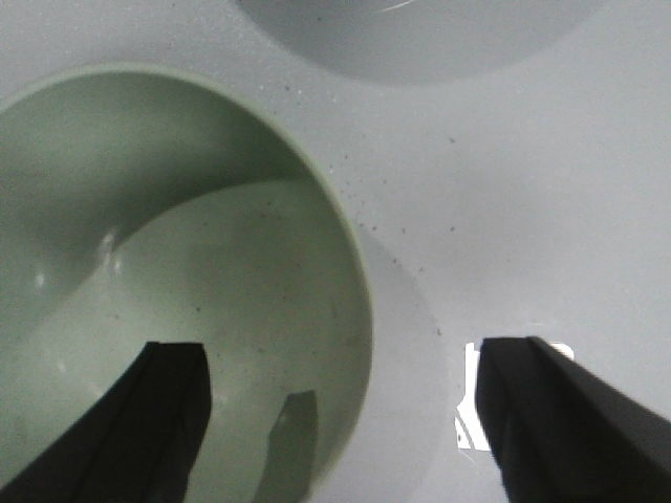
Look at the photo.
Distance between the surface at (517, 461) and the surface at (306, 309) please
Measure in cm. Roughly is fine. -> Approximately 11 cm
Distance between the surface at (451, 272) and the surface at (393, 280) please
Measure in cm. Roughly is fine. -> Approximately 2 cm
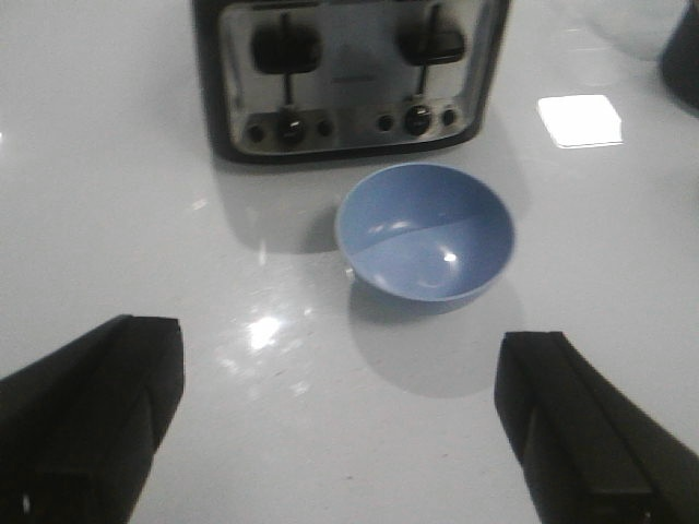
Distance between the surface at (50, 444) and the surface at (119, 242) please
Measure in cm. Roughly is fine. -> Approximately 42 cm
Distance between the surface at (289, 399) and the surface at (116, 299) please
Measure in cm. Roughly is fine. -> Approximately 16 cm
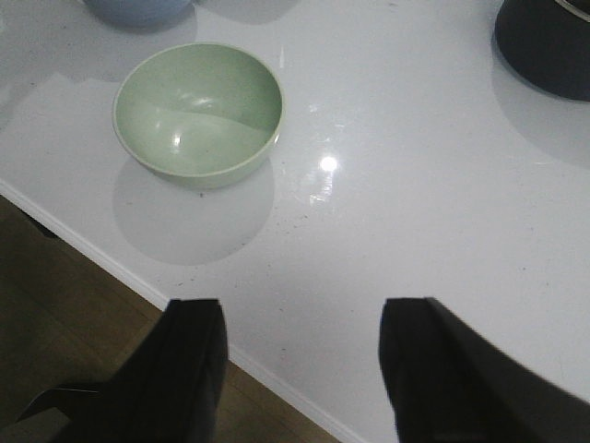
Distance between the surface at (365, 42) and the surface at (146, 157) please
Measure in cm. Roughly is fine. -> Approximately 26 cm
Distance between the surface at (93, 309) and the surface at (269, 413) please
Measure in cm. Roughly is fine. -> Approximately 47 cm
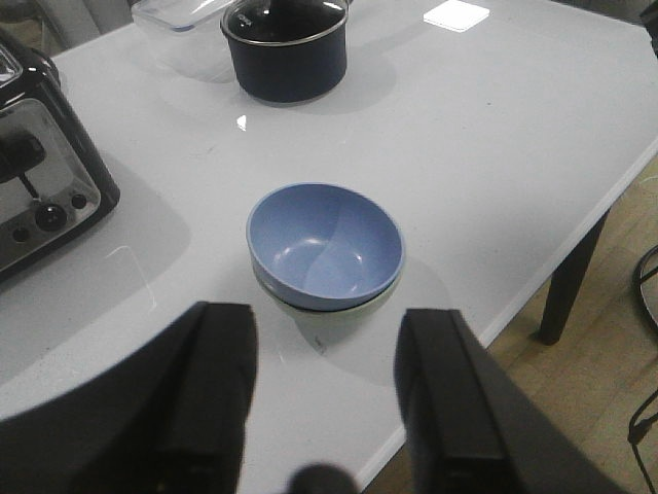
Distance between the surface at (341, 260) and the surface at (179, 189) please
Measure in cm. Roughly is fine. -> Approximately 23 cm
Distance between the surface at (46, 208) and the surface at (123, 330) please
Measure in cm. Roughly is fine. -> Approximately 15 cm
